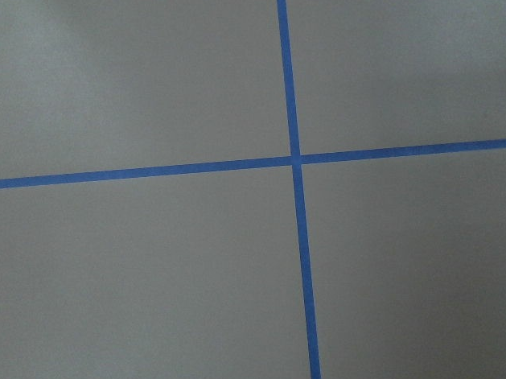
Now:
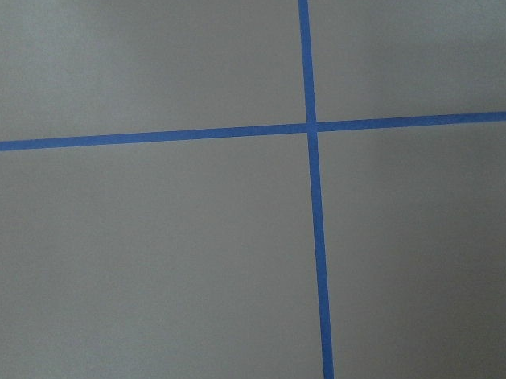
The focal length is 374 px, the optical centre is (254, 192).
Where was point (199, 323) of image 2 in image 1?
[190, 353]
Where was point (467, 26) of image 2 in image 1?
[441, 61]
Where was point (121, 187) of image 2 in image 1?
[113, 222]
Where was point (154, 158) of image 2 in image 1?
[144, 193]
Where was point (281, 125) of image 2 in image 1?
[266, 158]
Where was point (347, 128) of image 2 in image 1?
[330, 160]
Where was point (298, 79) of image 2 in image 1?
[281, 114]
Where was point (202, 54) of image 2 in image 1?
[190, 92]
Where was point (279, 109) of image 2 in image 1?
[264, 143]
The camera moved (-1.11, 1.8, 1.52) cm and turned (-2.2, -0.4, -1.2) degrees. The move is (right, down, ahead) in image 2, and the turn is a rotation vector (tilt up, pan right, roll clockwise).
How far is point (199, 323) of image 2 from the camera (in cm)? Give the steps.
Same point in image 1: (190, 353)
Lens distortion: small
Without the rotation = (190, 353) rotated by (2.2, 0.4, 1.2) degrees = (191, 335)
Parallax in y = 335 − 323 = 12 px
Pixels from centre = 335 − 192 = 143 px
Depth = (focal length × move down − pixels from centre × move ahead) ÷ parallax = (374 × 1.8 − 143 × 1.52) ÷ 12 = (673.2 − 217.36) ÷ 12 = 455.84 ÷ 12 = 38.0 cm
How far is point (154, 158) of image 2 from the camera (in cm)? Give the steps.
Same point in image 1: (144, 193)
Lens distortion: small
Without the rotation = (144, 193) rotated by (2.2, 0.4, 1.2) degrees = (147, 176)
Parallax in y = 176 − 158 = 18 px
Pixels from centre = 176 − 192 = -16 px
Depth = (focal length × move down − pixels from centre × move ahead) ÷ parallax = (374 × 1.8 − (-16) × 1.52) ÷ 18 = (673.2 − (-24.32)) ÷ 18 = 697.52 ÷ 18 = 38.8 cm
